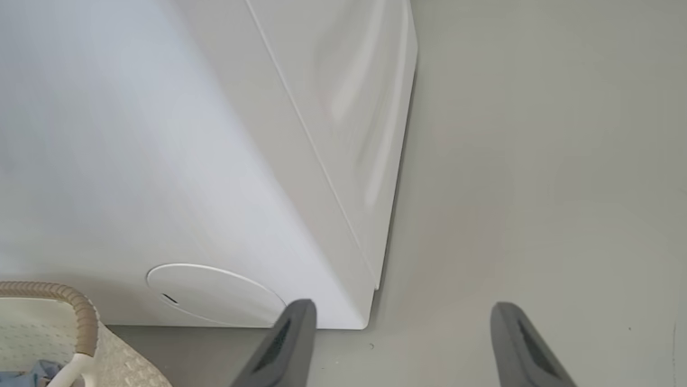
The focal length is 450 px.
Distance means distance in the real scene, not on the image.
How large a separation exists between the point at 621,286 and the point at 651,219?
2.76 inches

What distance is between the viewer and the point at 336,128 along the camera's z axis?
0.988 feet

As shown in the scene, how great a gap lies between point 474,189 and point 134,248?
0.950 ft

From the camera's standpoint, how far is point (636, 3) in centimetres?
53.1

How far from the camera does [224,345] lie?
38.5 cm

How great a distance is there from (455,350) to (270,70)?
0.23 meters

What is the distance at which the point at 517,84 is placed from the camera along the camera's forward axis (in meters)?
0.49

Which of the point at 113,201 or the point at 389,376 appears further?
the point at 389,376

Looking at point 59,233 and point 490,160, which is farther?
point 490,160

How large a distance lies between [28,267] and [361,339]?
10.20 inches

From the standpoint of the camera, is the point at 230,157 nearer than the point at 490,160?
Yes

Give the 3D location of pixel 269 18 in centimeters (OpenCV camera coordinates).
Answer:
(-3.5, -8.4, 22.5)

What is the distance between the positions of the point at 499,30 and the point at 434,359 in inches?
17.40

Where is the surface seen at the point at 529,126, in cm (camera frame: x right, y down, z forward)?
(19.4, -7.0, 44.7)

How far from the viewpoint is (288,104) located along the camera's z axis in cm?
23.9

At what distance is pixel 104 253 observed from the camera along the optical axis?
0.30 metres

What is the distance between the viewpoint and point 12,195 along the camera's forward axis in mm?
268

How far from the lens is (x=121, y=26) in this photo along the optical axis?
6.52 inches

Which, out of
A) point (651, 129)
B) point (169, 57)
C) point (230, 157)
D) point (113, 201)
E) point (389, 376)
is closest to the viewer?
point (169, 57)

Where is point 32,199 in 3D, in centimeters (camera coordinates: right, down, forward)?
(-17.8, 0.4, 26.8)

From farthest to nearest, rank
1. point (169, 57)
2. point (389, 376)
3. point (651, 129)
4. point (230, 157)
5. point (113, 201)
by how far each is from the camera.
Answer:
point (651, 129)
point (389, 376)
point (113, 201)
point (230, 157)
point (169, 57)

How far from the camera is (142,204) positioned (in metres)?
0.25
